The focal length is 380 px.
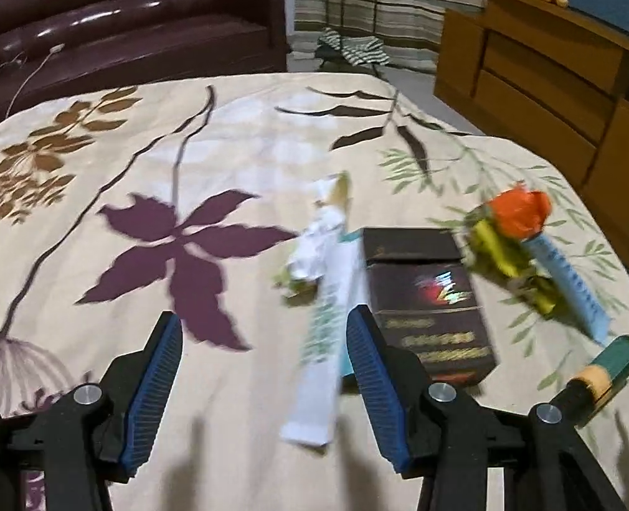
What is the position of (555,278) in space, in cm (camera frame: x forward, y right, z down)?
(18.6, 13.7, 1.6)

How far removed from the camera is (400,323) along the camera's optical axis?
0.547 ft

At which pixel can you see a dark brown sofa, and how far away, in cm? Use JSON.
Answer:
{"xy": [96, 12], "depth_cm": 140.1}

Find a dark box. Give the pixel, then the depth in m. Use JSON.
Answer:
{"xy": [423, 299], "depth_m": 0.177}

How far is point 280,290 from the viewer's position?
201 mm

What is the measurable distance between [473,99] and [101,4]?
1930mm

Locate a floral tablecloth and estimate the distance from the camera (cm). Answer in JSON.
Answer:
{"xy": [9, 280], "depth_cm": 18.4}

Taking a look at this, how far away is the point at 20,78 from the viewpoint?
1.138 metres

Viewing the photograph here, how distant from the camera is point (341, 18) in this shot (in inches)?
72.60

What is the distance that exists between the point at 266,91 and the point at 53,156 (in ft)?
0.822

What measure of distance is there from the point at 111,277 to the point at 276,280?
0.095m

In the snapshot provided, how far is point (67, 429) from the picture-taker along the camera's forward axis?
0.195 feet

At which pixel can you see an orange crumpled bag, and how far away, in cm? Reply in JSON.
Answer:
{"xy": [517, 208], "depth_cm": 21.3}

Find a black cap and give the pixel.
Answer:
(576, 397)

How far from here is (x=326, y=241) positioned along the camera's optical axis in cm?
20.0

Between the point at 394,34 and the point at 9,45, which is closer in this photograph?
the point at 9,45

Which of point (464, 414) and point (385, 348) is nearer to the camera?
point (464, 414)

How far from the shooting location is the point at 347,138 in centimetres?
31.9

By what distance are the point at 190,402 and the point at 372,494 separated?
0.088 meters

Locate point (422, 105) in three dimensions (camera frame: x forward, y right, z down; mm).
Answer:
(1747, 555, -728)

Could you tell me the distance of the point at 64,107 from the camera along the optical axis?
0.396 meters

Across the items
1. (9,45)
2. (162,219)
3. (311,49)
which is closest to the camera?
(162,219)

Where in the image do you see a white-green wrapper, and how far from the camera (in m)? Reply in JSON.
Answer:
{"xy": [324, 336], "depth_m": 0.166}
